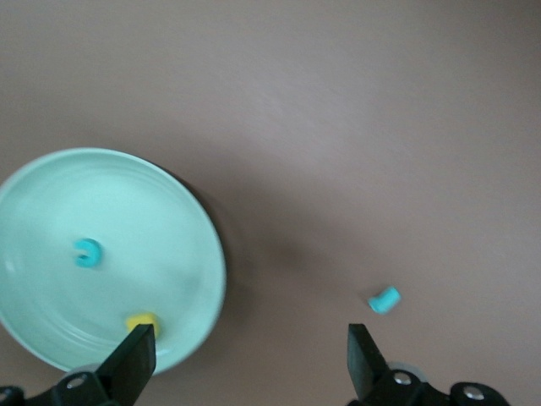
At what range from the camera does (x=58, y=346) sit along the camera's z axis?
0.283 m

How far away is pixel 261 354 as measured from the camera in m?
0.303

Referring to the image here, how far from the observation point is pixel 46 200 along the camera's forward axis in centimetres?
26.7

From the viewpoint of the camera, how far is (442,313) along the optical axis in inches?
11.52

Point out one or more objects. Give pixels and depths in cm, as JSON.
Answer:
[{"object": "green plate", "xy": [199, 224], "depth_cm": 26.5}]

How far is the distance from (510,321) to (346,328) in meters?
0.148

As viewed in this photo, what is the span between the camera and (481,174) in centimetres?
27.0

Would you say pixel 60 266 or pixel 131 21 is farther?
pixel 60 266

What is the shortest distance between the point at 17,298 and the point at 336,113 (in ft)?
1.015

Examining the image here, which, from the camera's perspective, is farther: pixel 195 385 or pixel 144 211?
pixel 195 385

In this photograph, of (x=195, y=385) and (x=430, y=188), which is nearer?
(x=430, y=188)

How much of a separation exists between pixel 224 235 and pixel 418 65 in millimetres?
208

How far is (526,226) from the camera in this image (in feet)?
0.909

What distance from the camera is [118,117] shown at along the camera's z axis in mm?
265

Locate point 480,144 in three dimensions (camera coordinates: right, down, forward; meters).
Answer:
(0.169, -0.051, 0.265)

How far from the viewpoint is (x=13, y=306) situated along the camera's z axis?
27.5cm

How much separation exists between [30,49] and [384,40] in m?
0.277

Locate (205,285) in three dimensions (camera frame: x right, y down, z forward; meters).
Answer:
(-0.057, 0.066, 0.275)
